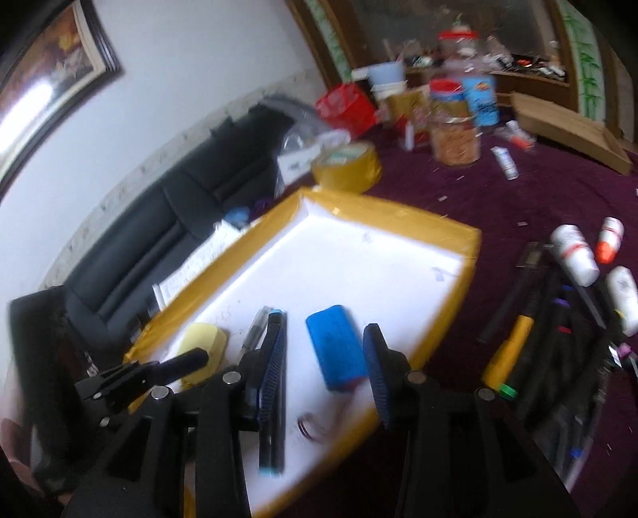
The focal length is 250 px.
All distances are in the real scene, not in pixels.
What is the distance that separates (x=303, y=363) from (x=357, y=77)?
4.848 feet

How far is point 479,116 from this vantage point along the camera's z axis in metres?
0.337

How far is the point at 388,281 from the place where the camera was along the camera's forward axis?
0.216 m

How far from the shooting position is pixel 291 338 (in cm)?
20.9

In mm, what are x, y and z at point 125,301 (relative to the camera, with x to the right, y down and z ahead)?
(-907, 150, 866)

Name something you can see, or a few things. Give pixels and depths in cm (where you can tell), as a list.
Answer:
- blue cap (269, 471): 12.5 cm
- clear pen (255, 331)
- yellow block (203, 339): 21.5 cm
- black sofa (160, 223): 93.4 cm
- blue battery pack (335, 351): 16.8 cm

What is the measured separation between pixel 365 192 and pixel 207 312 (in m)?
0.274

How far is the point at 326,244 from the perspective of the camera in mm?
279

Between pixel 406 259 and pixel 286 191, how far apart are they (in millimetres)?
285

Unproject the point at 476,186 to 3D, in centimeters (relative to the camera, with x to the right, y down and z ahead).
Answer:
(21.6, -11.4, 27.5)

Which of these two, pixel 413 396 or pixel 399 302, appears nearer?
pixel 413 396

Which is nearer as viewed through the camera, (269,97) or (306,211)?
(306,211)

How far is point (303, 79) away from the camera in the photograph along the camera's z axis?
1.380m

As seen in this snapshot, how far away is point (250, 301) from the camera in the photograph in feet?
0.840

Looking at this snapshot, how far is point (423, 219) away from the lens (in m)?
0.210

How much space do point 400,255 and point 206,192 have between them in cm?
107.3

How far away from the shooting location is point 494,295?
176 mm
